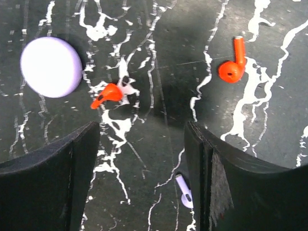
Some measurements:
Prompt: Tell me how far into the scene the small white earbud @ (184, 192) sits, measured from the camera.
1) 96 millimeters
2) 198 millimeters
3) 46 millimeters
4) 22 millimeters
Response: 2

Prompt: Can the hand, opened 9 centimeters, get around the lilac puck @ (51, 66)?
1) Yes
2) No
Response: 1

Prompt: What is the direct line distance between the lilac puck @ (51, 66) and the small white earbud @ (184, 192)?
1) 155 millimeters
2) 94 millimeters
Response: 1

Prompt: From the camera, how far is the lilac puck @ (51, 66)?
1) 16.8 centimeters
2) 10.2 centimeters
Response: 1

